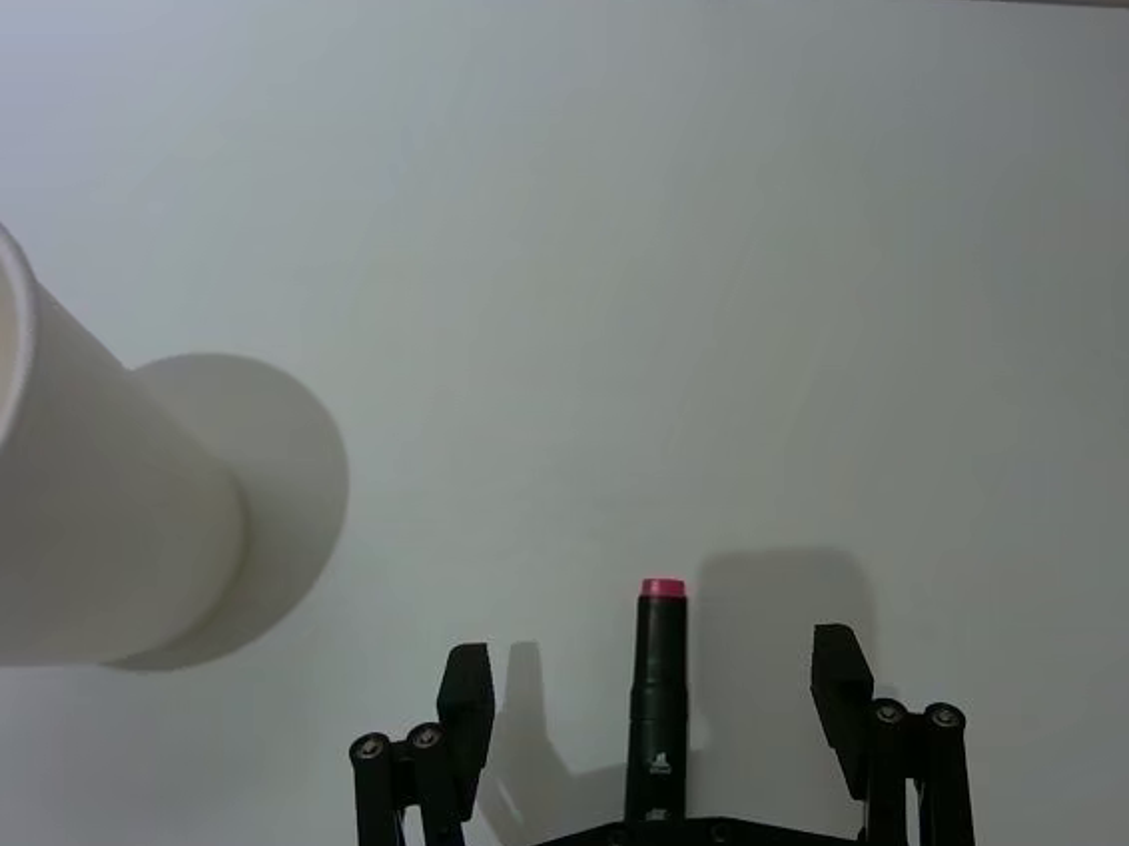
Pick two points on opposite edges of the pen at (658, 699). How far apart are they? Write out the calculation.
True size: about 1.5 cm
Endpoints: (630, 699), (688, 701)
Size in the image = sqrt((688 - 630)^2 + (701 - 699)^2) = 58 px
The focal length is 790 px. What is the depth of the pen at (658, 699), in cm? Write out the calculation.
Distance from the camera = focal length * true size / size in the image = 790 * 1.5 / 58 = 20.4 cm
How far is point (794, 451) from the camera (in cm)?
24.3
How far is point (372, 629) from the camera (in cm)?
21.9
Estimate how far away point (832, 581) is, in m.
0.232
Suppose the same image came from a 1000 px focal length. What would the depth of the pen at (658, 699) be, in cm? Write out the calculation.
Distance from the camera = focal length * true size / size in the image = 1000 * 1.5 / 58 = 25.9 cm
